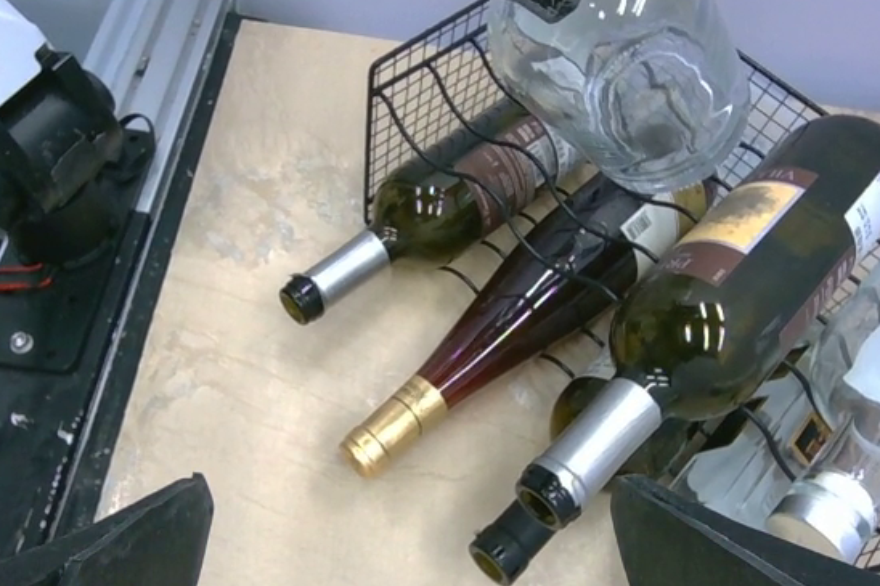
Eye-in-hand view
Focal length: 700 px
Q: If you were moving the silver capsule located at column 606, row 435 instead, would you move it left or right, as the camera sees it, to put it dead centre?
A: left
Q: If the gold capsule located at column 395, row 426 were packed so it is in the same image column as the silver capsule located at column 606, row 435, would that mean pushing it right?
A: yes
